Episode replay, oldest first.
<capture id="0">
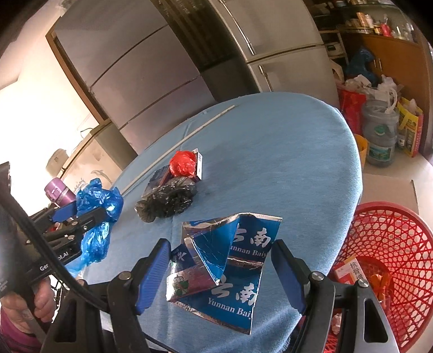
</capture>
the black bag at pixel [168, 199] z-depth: 27.9 cm
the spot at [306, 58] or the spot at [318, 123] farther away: the spot at [306, 58]
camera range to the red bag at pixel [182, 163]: 31.0 cm
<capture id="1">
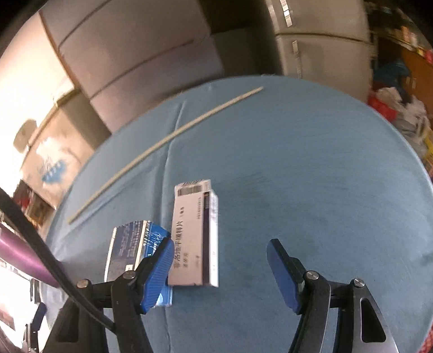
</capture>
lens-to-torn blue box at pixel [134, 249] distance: 14.5 cm
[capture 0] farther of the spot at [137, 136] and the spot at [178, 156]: the spot at [137, 136]
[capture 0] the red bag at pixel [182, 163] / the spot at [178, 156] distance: 2.4 cm
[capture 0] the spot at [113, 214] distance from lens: 18.4 cm
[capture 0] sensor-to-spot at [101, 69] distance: 65.1 cm
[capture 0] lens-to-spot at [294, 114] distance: 37.2 cm
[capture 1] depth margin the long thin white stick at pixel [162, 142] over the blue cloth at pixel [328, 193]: 17.0 cm
